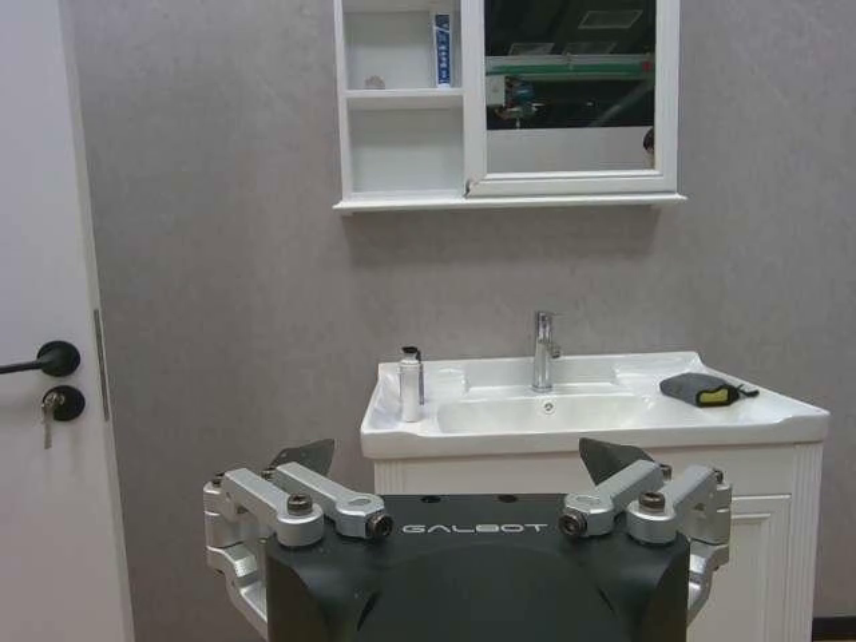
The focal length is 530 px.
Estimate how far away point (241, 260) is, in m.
1.28
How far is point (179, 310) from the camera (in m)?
1.29
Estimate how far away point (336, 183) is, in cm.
126.0
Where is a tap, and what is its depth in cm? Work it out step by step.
Location: (549, 348)
Edges: (544, 392), (548, 312)
Size in the image = sqrt((548 - 544)^2 + (392 - 312)^2) = 80 px
True size: about 19.4 cm
Depth = focal length * true size / size in the image = 530 * 19.4 / 80 = 128.5 cm
